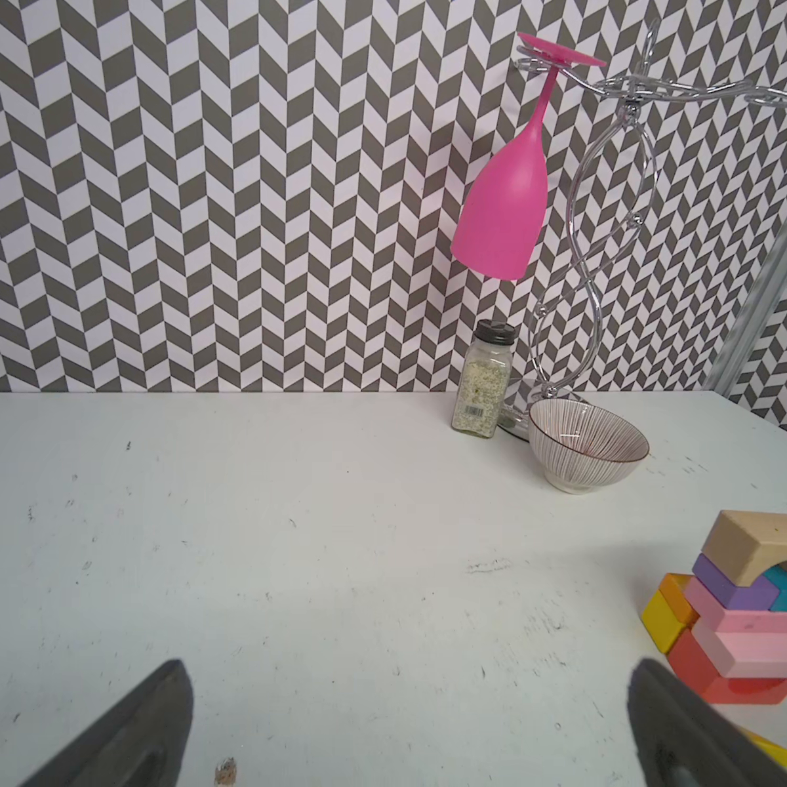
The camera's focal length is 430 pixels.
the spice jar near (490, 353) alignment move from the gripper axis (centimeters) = right: 9.9, down: 5.2
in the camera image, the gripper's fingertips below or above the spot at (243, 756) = above
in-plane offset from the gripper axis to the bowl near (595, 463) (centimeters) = right: 17.3, down: 10.9
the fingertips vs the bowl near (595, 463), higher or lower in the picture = lower
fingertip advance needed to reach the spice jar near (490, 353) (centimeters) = 38.8
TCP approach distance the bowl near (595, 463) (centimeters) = 27.3
